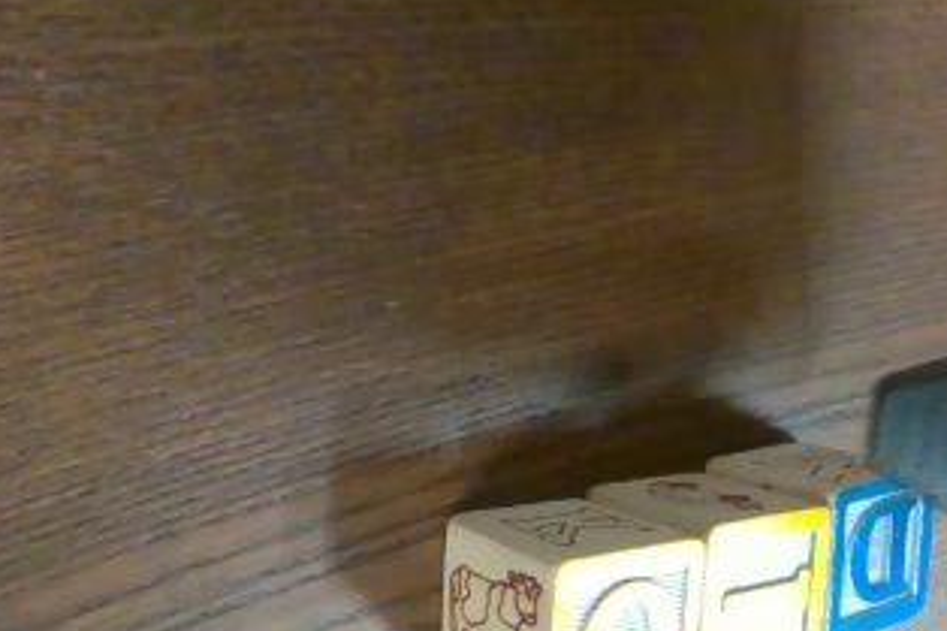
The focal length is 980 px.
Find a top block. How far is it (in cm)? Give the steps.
Position in the image: (882, 514)
Endpoints: (792, 445), (913, 618)
Apparent span = sqrt((913 - 792)^2 + (618 - 445)^2) = 211 px
Real span ≈ 4.0 cm
Depth = focal length * real span / apparent span = 980 * 4.0 / 211 = 18.6 cm
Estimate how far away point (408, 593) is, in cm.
16.6
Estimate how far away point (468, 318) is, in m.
0.163
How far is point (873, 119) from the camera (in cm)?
20.4
